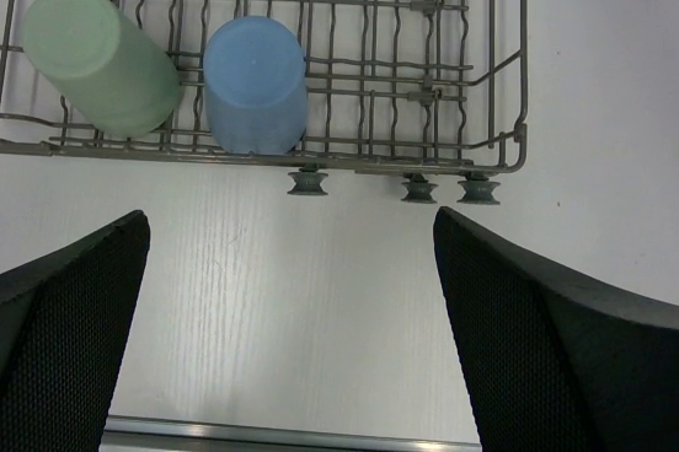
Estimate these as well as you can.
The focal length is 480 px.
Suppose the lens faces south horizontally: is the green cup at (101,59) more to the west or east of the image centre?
East
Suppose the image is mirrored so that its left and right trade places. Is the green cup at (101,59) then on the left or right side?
Right
